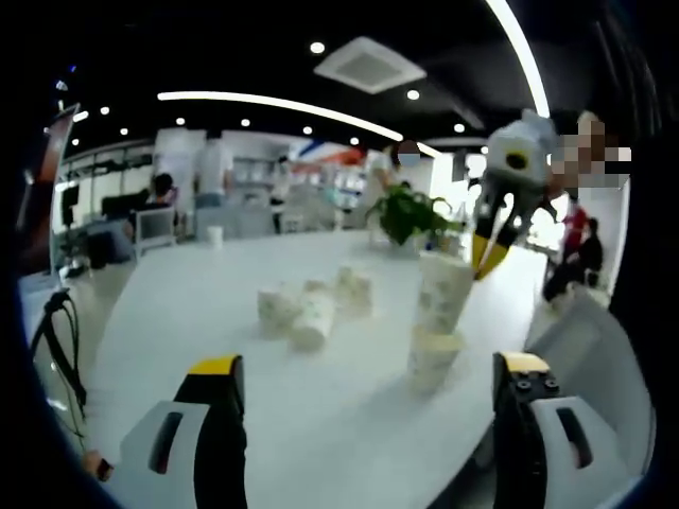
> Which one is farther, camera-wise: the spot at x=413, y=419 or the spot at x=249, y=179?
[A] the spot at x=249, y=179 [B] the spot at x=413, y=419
A
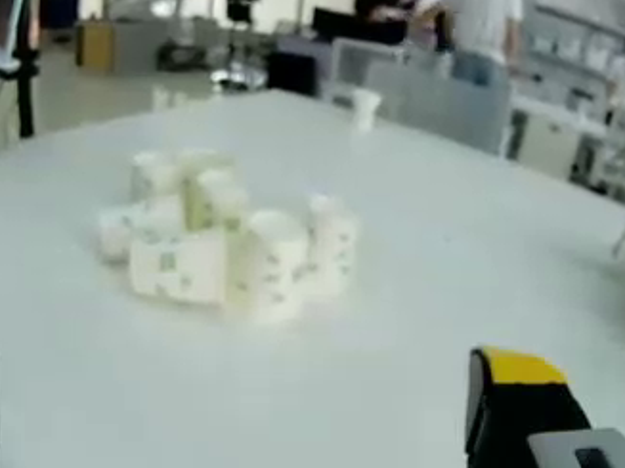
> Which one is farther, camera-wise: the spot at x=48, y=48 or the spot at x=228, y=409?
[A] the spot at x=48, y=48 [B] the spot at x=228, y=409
A
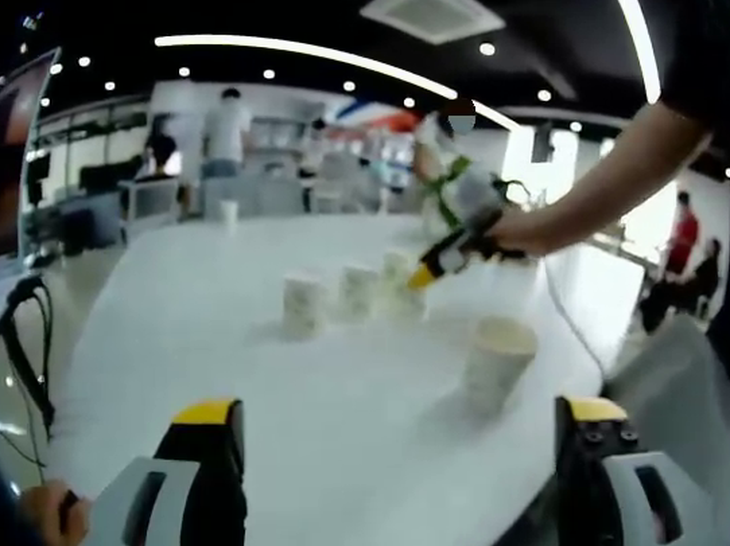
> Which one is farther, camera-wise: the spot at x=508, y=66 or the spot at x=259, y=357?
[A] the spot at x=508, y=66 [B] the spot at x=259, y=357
A
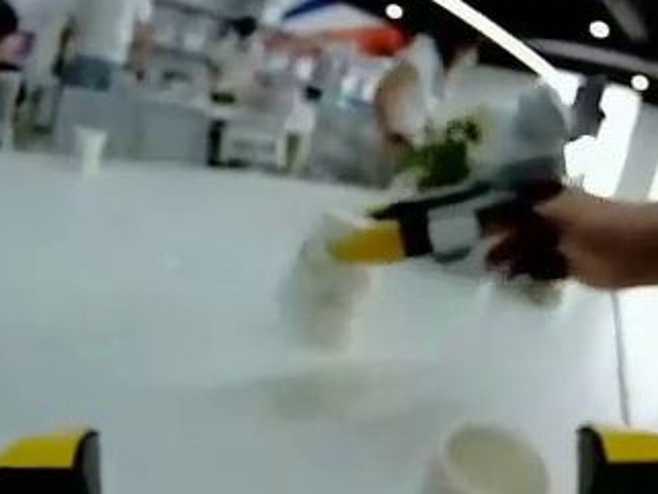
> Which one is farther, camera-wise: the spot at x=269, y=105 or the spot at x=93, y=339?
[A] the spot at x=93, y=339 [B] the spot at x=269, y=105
B
